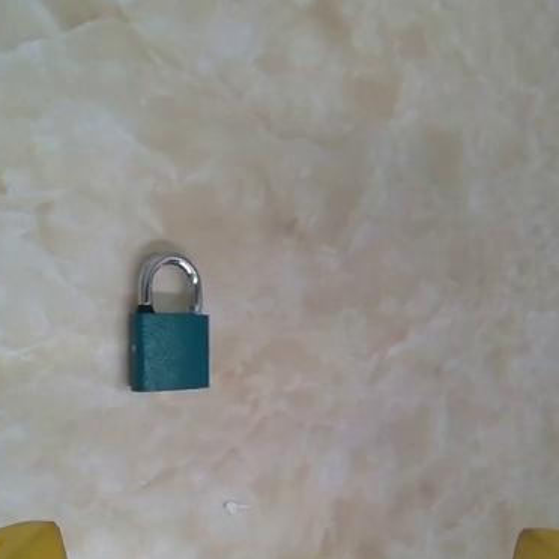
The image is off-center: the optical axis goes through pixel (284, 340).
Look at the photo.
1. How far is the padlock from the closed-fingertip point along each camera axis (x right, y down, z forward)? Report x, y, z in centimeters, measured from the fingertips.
[-5.3, -3.3, 16.8]
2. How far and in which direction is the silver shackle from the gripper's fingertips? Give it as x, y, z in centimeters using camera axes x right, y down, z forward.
[-5.7, -7.0, 17.4]
